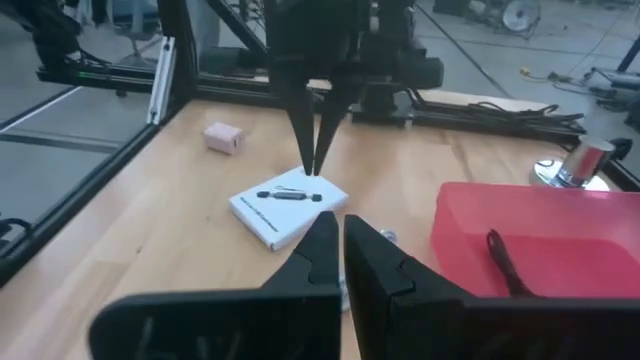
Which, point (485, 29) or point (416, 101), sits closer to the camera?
point (416, 101)

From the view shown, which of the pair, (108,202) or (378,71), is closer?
(378,71)

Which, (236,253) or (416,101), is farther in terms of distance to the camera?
(416,101)

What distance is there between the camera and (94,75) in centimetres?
62.6

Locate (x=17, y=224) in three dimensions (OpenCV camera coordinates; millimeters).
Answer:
(-300, 46, 320)

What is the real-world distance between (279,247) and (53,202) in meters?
0.26

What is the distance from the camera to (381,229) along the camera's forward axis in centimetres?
37.7

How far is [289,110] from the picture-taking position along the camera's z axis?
26.2 cm

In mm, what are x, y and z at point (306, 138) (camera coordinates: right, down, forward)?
(-11, -33, 269)

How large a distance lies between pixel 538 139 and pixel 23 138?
106.62 inches

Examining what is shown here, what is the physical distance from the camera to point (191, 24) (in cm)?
57.7

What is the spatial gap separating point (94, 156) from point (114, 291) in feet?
6.79

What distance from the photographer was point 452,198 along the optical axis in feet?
1.15

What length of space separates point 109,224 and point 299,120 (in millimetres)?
247

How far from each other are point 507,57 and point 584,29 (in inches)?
43.70

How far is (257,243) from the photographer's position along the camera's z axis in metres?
0.34

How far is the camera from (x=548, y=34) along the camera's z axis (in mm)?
4130

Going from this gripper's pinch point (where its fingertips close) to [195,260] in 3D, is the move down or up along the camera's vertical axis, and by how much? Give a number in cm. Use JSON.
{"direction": "down", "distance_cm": 6.3}

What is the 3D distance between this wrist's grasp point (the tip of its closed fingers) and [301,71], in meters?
0.17

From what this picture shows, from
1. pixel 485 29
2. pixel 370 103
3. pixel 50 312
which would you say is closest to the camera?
pixel 50 312

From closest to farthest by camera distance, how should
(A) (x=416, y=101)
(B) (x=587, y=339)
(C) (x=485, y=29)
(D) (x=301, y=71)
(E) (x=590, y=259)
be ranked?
(B) (x=587, y=339) → (D) (x=301, y=71) → (E) (x=590, y=259) → (A) (x=416, y=101) → (C) (x=485, y=29)

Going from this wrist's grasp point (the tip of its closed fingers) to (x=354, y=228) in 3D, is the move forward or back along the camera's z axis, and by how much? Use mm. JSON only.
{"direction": "back", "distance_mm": 19}

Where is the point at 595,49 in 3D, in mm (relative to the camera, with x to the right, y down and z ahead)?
(3135, -1462, 3660)

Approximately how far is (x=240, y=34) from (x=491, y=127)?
47.5 centimetres

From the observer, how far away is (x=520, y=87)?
10.701 feet

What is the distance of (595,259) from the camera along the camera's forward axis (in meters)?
0.36

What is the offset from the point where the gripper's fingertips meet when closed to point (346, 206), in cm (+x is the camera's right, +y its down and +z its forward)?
(2.3, 1.7, 29.5)
